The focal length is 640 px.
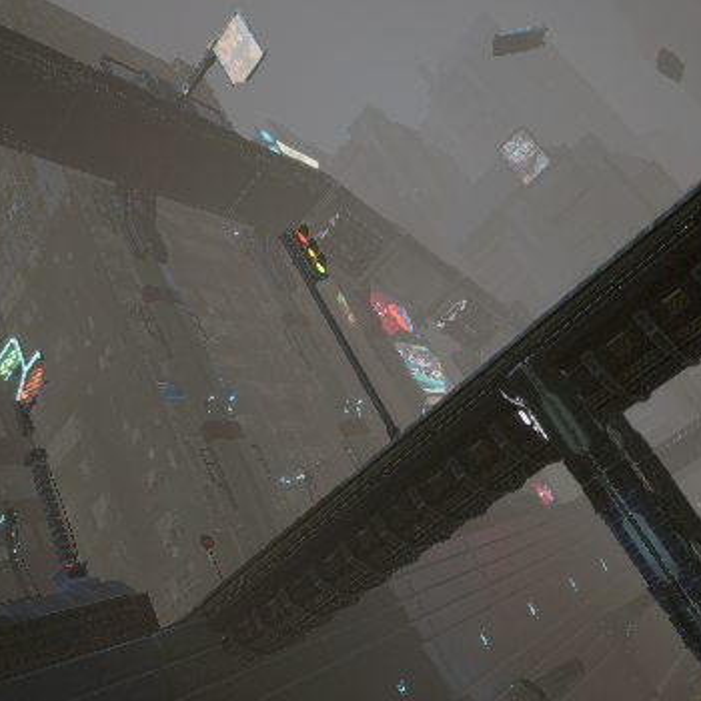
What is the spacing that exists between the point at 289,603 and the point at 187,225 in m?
45.0

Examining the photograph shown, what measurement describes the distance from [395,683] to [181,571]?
18.4 meters

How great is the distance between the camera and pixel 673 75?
2318 inches

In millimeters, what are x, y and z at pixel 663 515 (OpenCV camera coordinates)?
(6707, 3524, 13024)

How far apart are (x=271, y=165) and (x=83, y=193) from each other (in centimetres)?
1423

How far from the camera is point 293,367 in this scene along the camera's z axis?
5338cm

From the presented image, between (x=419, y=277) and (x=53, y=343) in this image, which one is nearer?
(x=53, y=343)

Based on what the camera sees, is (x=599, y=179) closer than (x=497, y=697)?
No

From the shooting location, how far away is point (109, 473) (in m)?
38.6

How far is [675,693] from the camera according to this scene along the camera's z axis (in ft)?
105

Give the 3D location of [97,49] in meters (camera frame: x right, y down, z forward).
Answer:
(-25.36, -30.46, 68.87)

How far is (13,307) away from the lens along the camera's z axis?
5088 cm

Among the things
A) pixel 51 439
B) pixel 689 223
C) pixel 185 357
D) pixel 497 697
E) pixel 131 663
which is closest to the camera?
pixel 689 223

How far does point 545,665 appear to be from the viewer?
2954cm

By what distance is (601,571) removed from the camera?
134ft

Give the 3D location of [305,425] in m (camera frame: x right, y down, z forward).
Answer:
(-3.26, 5.81, 49.22)

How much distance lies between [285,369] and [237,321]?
5397mm

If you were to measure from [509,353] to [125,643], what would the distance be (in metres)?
13.1

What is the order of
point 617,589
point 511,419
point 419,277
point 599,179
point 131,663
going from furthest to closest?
1. point 599,179
2. point 419,277
3. point 617,589
4. point 131,663
5. point 511,419

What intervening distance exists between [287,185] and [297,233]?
75.8 feet

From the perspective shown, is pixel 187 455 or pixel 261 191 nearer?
pixel 187 455

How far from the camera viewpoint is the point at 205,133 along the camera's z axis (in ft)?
128

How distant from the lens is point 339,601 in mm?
18064
